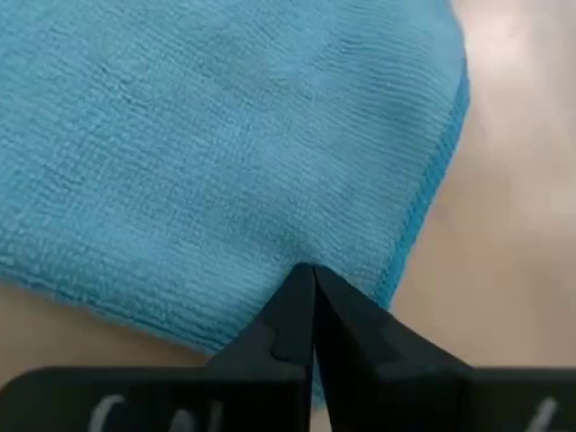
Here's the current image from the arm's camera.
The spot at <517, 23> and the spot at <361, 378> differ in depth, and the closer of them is the spot at <361, 378>.
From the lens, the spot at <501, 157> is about 5.7 inches away.
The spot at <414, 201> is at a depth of 4.5 inches.
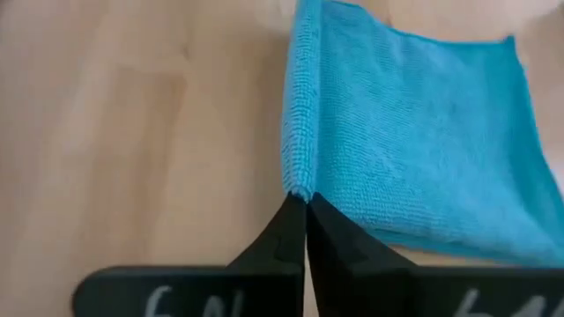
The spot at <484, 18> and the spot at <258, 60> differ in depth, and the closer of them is the spot at <258, 60>.
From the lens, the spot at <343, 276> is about 2.5 inches away.
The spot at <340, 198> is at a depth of 5.5 inches.
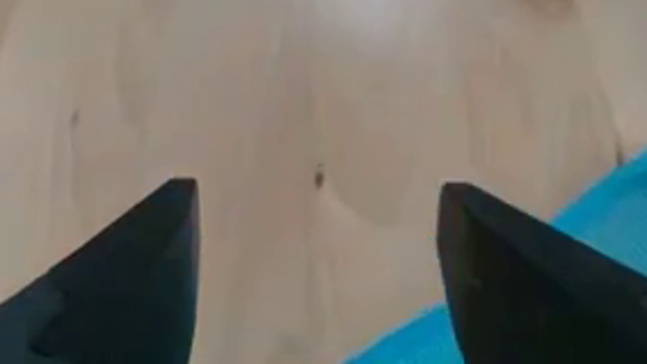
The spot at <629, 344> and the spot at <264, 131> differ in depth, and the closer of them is the spot at <629, 344>.
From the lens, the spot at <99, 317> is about 2.7 inches away.
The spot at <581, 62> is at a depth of 9.8 inches.
